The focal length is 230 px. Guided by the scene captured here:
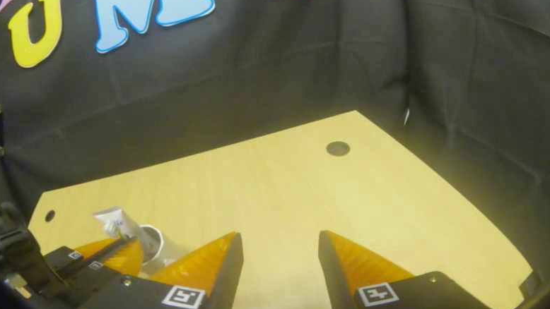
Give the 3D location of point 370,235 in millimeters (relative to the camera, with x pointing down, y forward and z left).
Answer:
(149, 319, -150)

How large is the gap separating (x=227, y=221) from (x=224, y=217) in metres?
0.011

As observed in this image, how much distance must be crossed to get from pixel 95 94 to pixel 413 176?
0.839 meters

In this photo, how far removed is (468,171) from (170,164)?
0.821m

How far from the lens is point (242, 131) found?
2.162 feet

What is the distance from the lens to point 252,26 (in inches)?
19.14

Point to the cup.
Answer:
[165, 248]

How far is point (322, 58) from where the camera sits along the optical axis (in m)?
0.585

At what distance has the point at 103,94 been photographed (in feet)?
1.610

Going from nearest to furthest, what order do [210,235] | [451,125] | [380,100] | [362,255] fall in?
[362,255] → [210,235] → [451,125] → [380,100]

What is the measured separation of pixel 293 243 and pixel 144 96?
0.546m

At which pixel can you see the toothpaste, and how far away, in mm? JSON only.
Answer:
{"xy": [115, 223], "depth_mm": 217}

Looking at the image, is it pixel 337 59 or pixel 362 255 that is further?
pixel 337 59

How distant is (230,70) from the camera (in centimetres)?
54.4

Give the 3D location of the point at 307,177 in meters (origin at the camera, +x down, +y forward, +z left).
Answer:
(0.054, 0.457, -0.065)

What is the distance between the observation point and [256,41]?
1.689ft

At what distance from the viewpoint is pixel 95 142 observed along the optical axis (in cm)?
56.5

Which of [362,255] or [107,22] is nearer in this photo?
[362,255]

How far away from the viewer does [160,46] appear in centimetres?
46.1
